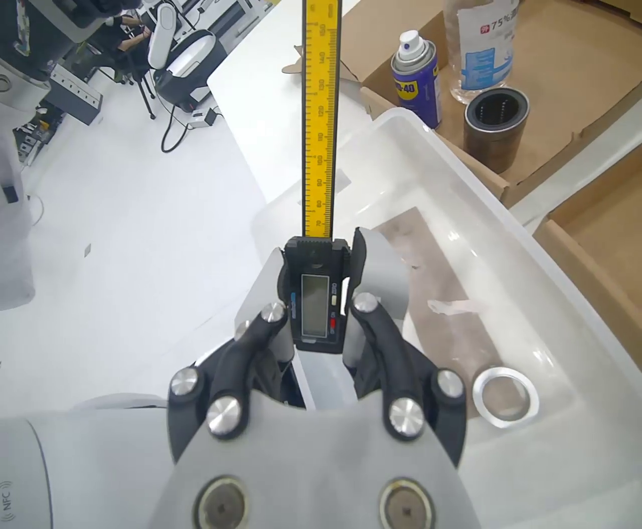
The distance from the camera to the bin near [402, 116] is 21.4 centimeters.
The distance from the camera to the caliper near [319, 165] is 11.4 centimeters.
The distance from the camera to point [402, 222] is 28.5 centimeters.
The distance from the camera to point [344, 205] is 30.8 centimeters.
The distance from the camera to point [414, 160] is 25.8 centimeters.
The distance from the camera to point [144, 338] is 151.7 centimeters.
